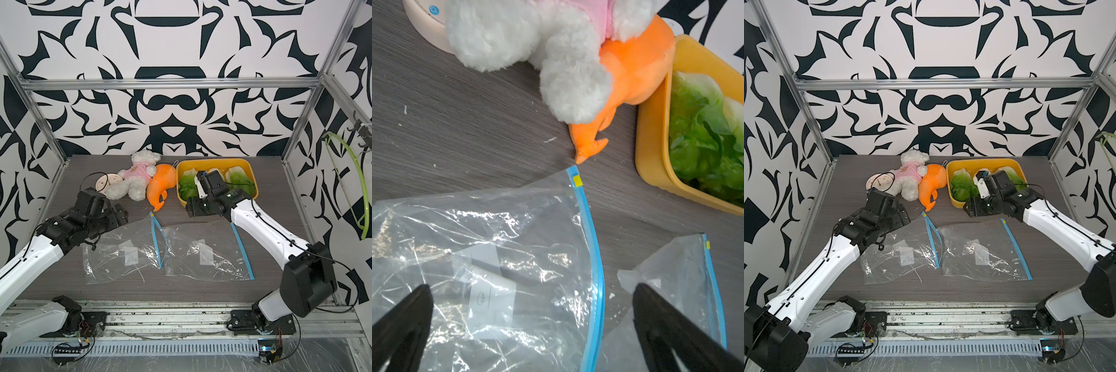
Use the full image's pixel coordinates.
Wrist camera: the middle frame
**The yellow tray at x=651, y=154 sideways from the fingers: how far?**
18.7 cm to the right

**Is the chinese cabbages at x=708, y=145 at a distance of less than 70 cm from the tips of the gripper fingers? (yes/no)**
Yes

